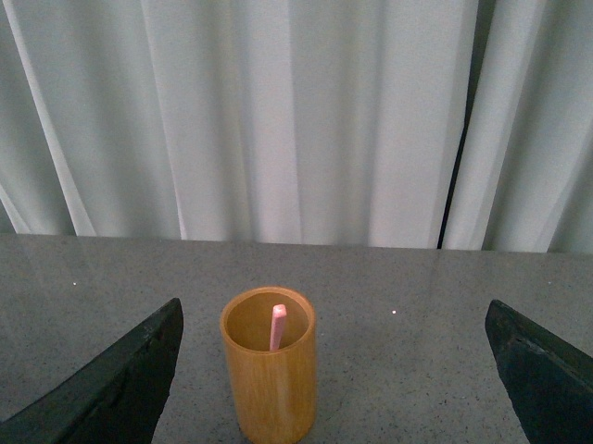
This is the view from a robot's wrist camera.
the surface at <341, 42> depth from viewpoint = 488 millimeters
range to the surface at <296, 237> = 649 millimeters
less depth (the surface at <420, 335> vs the surface at <242, 121>) = the surface at <420, 335>
the surface at <309, 163> compared to the surface at <475, 378>, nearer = the surface at <475, 378>
lens-to-surface at <142, 314> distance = 499 millimeters
